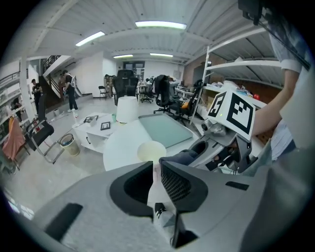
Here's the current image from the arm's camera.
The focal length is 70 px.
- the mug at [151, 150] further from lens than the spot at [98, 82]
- No
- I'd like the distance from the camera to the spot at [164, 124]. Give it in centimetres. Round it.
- 50 centimetres or so.
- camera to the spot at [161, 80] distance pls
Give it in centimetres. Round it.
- That's 171 centimetres.
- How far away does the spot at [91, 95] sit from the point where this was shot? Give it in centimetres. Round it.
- 350 centimetres from the camera.
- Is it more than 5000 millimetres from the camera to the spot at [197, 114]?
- No
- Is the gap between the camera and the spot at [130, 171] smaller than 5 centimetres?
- No
